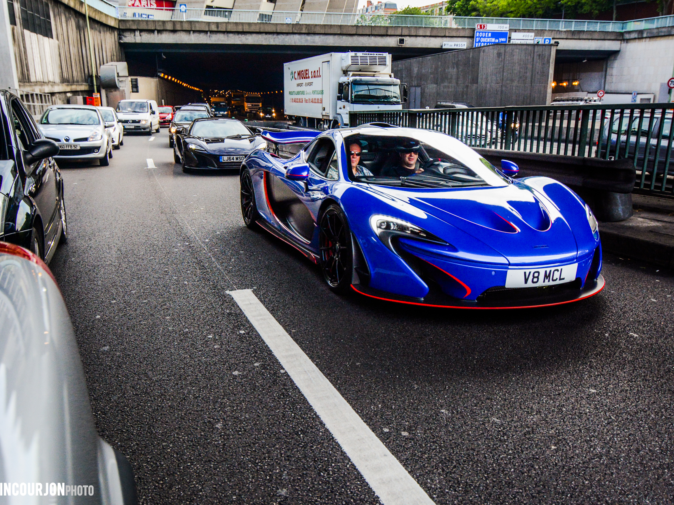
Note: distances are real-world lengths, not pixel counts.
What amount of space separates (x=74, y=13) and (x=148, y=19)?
305 inches

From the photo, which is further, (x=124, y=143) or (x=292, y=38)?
(x=292, y=38)

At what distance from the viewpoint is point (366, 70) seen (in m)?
23.2

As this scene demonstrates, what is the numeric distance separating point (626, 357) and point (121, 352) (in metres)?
3.02

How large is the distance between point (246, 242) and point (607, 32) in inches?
2139

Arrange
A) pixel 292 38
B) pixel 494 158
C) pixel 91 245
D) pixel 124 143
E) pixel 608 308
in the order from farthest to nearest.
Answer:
pixel 292 38 > pixel 124 143 > pixel 494 158 > pixel 91 245 > pixel 608 308

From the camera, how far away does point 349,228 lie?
163 inches

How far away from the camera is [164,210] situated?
8361 millimetres

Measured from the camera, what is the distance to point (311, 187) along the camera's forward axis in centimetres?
503

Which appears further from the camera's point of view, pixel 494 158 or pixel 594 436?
pixel 494 158

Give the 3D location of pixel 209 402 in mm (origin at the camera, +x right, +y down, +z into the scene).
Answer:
(-639, 749, 2833)

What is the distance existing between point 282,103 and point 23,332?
7517 cm

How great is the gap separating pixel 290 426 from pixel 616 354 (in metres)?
2.07

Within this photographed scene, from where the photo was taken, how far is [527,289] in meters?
3.65

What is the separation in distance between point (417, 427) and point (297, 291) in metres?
2.15

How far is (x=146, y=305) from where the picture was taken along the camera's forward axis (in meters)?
4.26

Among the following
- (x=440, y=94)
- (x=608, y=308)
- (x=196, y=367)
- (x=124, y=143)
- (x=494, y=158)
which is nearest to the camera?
(x=196, y=367)

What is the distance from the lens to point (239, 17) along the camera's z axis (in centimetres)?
4375

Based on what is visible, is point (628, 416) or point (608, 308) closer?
point (628, 416)

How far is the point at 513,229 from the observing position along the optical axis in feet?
12.6

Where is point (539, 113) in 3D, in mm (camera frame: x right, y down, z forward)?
(3068, -2104, 8551)

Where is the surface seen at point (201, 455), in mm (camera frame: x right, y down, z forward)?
(-571, 857, 2397)

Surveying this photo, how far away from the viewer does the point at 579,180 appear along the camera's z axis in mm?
6922
